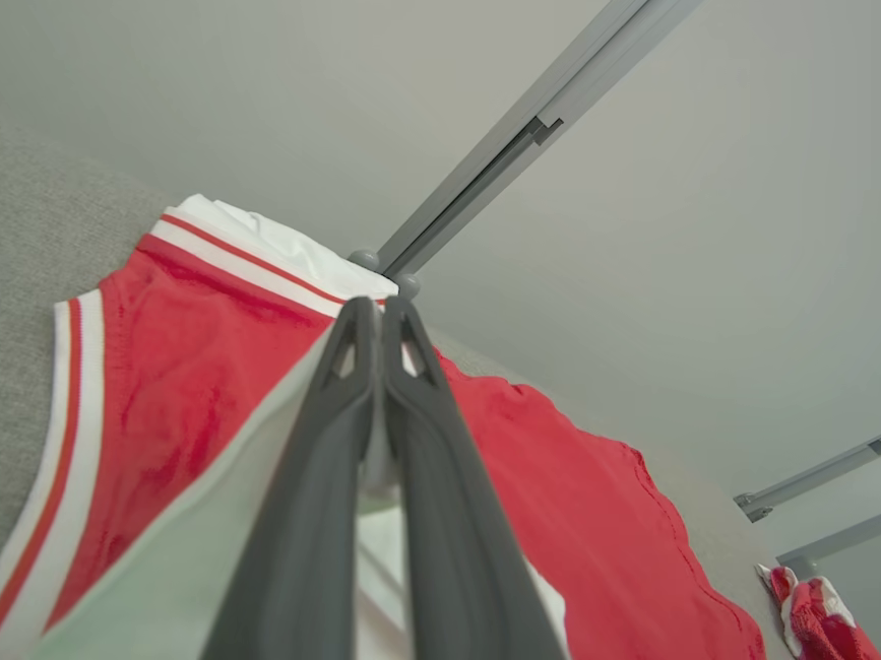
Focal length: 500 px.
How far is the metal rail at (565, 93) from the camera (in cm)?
56.1
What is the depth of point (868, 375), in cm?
85.3
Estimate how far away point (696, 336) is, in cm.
77.2
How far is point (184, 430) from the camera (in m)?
0.176
